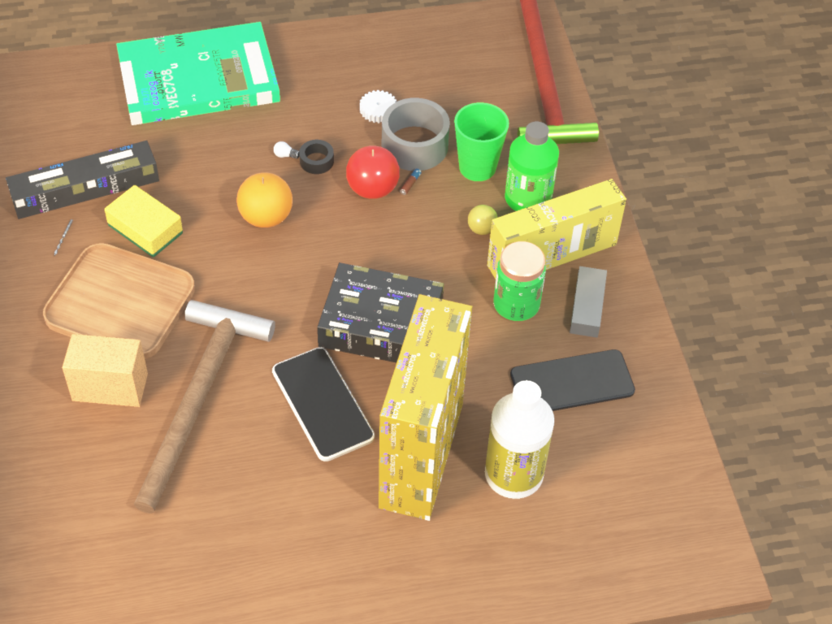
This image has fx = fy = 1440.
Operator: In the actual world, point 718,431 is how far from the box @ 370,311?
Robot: 1.07 m
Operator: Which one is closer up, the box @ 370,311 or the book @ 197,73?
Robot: The box
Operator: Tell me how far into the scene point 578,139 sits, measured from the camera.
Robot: 2.01 m
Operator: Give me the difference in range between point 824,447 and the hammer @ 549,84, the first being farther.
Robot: 0.57 m
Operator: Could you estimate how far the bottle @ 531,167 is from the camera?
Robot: 1.87 m
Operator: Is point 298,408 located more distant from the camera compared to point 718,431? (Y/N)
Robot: N
